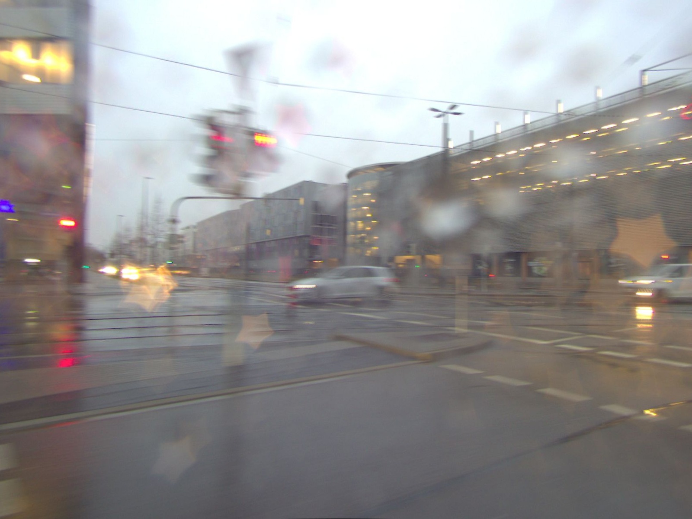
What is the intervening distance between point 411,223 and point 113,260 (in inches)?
2124

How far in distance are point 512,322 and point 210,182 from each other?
822 cm

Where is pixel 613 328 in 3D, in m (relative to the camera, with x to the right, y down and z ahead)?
(6.27, 1.55, 10.06)

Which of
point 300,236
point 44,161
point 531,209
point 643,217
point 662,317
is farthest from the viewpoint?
point 531,209

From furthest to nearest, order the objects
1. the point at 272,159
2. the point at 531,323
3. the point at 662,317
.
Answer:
the point at 662,317 → the point at 531,323 → the point at 272,159

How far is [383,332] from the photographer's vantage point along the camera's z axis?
805cm

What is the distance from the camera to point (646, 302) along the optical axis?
21.2 m

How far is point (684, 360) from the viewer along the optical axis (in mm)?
6627

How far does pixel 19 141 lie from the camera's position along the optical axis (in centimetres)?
2569

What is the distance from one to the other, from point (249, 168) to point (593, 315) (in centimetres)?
1118

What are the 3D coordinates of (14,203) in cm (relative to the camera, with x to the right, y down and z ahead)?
(-2183, -350, 2779)

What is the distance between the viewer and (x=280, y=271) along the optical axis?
38.8 ft

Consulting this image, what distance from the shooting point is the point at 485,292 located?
22881 mm

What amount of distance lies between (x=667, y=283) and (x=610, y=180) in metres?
39.8

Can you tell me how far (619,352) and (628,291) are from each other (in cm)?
1805

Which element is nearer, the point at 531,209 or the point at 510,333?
the point at 510,333

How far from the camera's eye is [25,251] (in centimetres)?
3164

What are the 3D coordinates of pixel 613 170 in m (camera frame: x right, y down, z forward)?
(39.46, -12.57, 63.31)

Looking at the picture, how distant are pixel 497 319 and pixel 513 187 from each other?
239ft

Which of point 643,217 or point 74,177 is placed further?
point 643,217

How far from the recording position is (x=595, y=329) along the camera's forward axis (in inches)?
376

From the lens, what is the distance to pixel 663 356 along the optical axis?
22.6 feet
